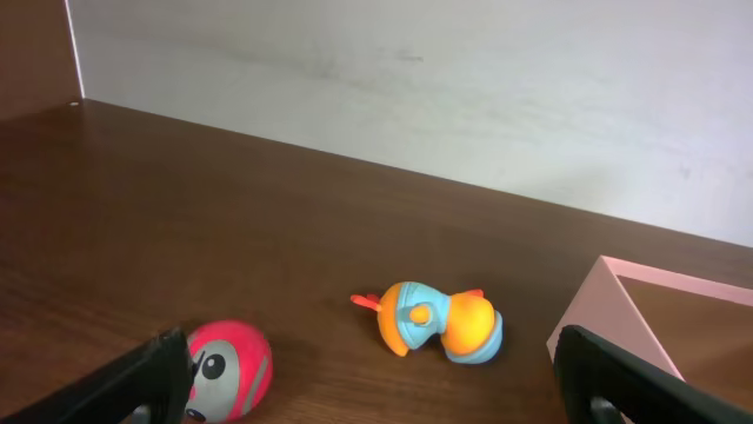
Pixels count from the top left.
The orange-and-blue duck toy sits 11.1 in from the camera.
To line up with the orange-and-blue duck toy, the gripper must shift right.
